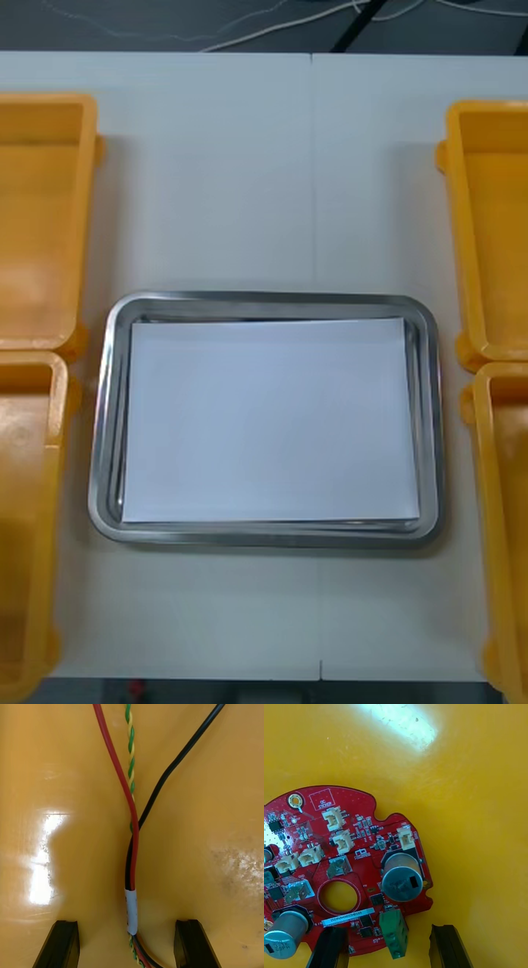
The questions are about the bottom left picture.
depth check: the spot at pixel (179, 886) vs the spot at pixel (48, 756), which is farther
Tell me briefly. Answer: The spot at pixel (179, 886), I'd say.
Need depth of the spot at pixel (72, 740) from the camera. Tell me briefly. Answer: Estimated at 7.2 centimeters.
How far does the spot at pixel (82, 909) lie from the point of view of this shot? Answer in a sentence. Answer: The spot at pixel (82, 909) sits about 10.0 centimeters away.
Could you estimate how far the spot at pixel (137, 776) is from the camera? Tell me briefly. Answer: Looks like 7.6 centimeters.
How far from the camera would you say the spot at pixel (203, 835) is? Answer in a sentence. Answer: I'd say 8.6 centimeters.
